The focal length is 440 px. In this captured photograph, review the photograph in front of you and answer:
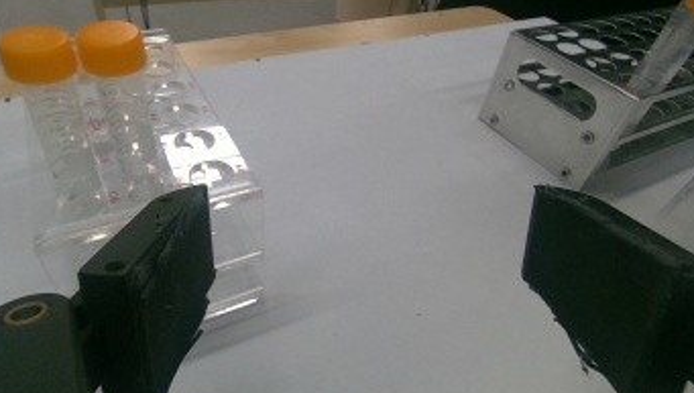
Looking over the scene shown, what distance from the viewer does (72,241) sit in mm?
140

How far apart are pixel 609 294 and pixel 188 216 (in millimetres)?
76

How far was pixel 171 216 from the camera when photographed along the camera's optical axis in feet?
0.258

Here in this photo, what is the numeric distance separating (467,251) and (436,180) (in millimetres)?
64

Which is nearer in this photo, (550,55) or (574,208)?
(574,208)

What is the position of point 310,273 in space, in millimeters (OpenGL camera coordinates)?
(-20, -41, -231)

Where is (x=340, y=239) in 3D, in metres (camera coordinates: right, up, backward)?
(-0.004, -0.024, -0.252)

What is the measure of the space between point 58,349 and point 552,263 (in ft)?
0.284

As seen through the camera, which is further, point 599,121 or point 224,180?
point 599,121

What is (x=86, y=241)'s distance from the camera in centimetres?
14.2

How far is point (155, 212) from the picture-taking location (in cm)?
8.1

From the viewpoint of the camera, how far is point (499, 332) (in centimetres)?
21.9

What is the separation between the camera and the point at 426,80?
412 mm

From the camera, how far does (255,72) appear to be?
0.387 metres

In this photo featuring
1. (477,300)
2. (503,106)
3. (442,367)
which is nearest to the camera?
(442,367)

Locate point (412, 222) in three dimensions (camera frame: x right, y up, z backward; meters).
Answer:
(0.039, -0.016, -0.269)

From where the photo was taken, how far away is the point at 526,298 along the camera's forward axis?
0.237 metres

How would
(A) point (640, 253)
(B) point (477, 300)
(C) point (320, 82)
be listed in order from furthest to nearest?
(C) point (320, 82), (B) point (477, 300), (A) point (640, 253)

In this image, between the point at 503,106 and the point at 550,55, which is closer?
the point at 550,55

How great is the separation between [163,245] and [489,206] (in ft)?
0.821

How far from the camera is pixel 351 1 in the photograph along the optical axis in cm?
217.4

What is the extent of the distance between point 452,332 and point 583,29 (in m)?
0.261

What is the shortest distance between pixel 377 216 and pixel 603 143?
0.503 ft
